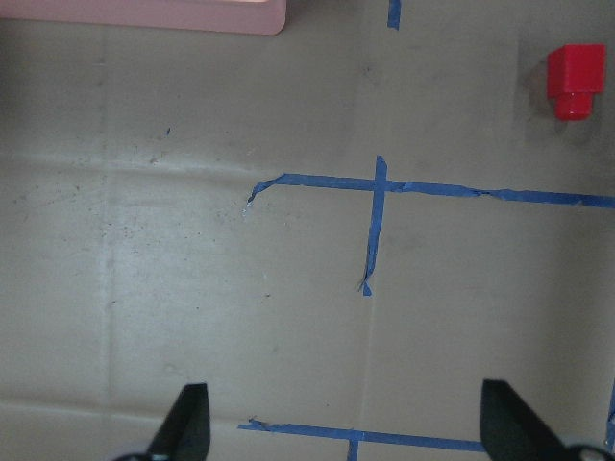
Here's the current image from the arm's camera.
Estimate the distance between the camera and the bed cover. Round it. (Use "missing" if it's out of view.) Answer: missing
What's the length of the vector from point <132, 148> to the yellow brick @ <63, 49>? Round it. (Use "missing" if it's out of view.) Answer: missing
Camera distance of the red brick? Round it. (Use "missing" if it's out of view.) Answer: around 14 in
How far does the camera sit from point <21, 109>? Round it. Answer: around 16 in
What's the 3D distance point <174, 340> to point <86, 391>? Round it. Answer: around 4 in
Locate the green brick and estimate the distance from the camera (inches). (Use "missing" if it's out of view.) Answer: missing
